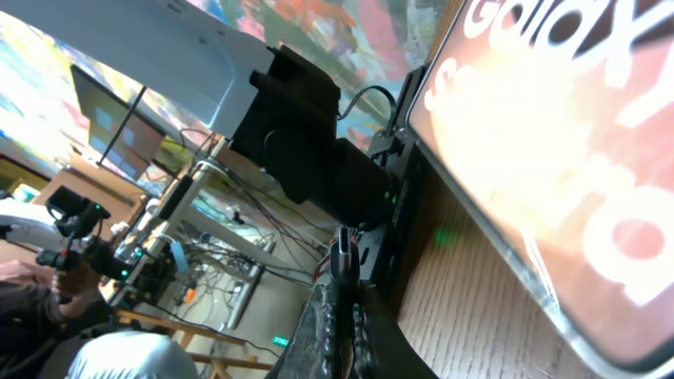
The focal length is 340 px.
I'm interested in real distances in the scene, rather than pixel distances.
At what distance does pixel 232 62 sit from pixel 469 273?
20.8 centimetres

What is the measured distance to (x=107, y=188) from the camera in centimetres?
337.7

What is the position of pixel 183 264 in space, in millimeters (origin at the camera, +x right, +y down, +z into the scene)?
(-519, 267, 1177)

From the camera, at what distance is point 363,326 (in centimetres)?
7.2

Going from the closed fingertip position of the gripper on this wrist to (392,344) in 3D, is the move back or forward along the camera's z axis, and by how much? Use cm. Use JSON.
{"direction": "back", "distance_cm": 3.1}

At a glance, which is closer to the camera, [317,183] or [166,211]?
[317,183]

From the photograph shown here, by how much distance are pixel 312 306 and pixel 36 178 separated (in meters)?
4.769

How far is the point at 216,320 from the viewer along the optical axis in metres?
2.443

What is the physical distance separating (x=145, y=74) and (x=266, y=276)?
2319 mm

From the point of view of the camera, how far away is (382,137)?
360 mm

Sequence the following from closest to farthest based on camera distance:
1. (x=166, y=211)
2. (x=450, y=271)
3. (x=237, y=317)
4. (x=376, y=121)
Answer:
(x=450, y=271)
(x=376, y=121)
(x=166, y=211)
(x=237, y=317)

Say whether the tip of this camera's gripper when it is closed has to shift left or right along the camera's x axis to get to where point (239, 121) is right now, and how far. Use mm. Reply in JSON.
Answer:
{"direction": "left", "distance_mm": 61}

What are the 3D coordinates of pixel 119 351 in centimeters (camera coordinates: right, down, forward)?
(-58.9, 45.0, 93.0)

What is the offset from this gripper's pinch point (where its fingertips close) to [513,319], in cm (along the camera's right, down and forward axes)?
(10.1, 3.9, 9.6)

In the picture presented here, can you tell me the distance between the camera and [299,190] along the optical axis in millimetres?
256

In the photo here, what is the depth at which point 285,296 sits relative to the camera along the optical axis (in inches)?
81.15

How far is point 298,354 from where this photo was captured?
0.062 metres

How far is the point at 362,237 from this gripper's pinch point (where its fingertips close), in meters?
0.202

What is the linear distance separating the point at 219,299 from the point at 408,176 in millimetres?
2649

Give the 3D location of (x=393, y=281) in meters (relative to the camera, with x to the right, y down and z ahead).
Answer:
(0.047, 0.075, 0.272)

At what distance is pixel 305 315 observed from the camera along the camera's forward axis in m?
0.076

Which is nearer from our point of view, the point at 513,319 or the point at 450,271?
the point at 513,319

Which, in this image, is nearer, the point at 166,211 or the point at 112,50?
the point at 112,50

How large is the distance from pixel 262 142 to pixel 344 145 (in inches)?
2.68

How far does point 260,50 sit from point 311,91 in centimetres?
4.4

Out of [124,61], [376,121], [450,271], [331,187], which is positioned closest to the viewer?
[124,61]

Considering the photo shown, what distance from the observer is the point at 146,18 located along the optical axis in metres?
0.196
